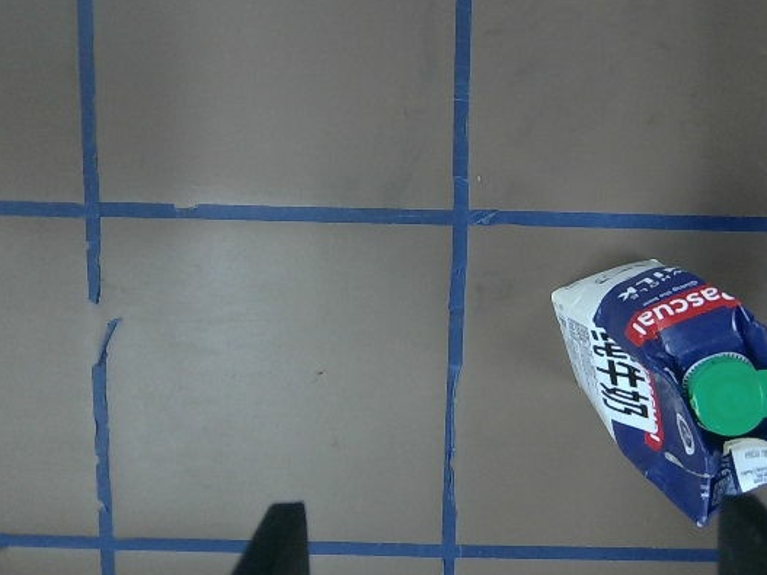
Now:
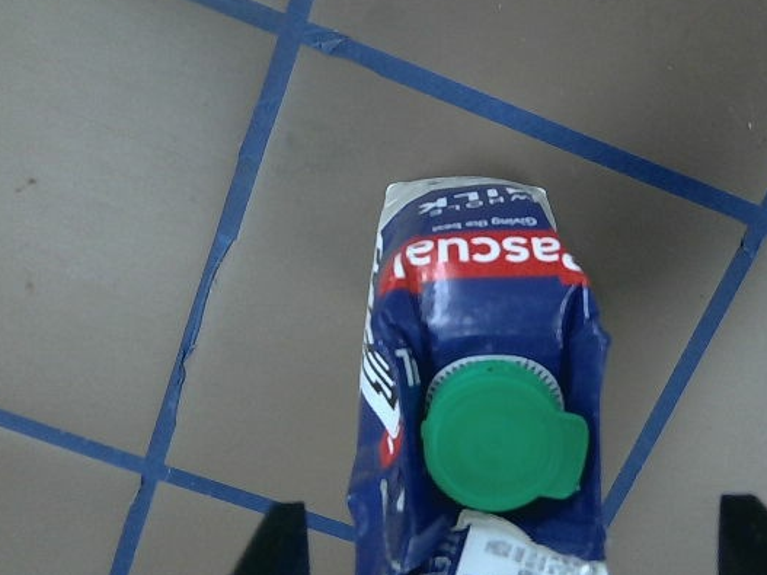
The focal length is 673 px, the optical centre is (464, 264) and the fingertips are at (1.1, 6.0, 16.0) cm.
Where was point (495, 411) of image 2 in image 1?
[725, 381]
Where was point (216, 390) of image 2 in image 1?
[477, 477]
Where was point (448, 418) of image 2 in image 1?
[703, 393]
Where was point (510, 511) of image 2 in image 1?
[751, 431]
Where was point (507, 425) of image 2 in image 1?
[733, 386]
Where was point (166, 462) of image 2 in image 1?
[457, 542]
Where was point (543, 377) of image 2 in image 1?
[739, 358]
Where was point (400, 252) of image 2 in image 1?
[635, 322]
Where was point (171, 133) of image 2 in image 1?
[400, 311]
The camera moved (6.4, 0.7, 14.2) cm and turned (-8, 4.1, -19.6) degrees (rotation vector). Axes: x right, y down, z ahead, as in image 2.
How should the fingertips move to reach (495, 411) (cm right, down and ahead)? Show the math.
Match in image 1: (725, 381)
Lens distortion: small
Corrected for the turn = (725, 381) rotated by (8, -4.1, 19.6) degrees = (631, 355)
Disparity in x = 631 - 495 = 136 px
Pixels from centre = 631 - 464 = 167 px
Depth = (focal length * move right - pixels from centre * move ahead) / disparity = (673 * 6.4 - 167 * 14.2) / 136 = (4307.2 - 2371.4) / 136 = 1935.8 / 136 = 14.2 cm
Right of the camera = (x - centre x) * depth / focal length = (495 - 464) * 14.2 / 673 = 0.7 cm
Down from the camera = (y - centre y) * depth / focal length = (411 - 264) * 14.2 / 673 = 3.1 cm
Offset = (right, down, depth) - fingertips = (0.7, 3.1, 14.2) - (1.1, 6.0, 16.0) = (-0.4, -2.9, -1.8) cm
Is that point where the fingertips would close? no
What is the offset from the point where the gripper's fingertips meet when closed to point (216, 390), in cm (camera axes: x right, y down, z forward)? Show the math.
Match in image 1: (477, 477)
Lens distortion: small
Corrected for the turn = (477, 477) rotated by (8, -4.1, 19.6) degrees = (375, 364)
Disparity in x = 375 - 216 = 159 px
Pixels from centre = 375 - 464 = -89 px
Depth = (focal length * move right - pixels from centre * move ahead) / disparity = (673 * 6.4 - (-89) * 14.2) / 159 = (4307.2 - (-1263.8)) / 159 = 5571 / 159 = 35.0 cm
Right of the camera = (x - centre x) * depth / focal length = (216 - 464) * 35.0 / 673 = -12.9 cm
Down from the camera = (y - centre y) * depth / focal length = (390 - 264) * 35.0 / 673 = 6.6 cm
Offset = (right, down, depth) - fingertips = (-12.9, 6.6, 35.0) - (1.1, 6.0, 16.0) = (-14.0, 0.6, 19.0) cm
Is that point where the fingertips would close? no
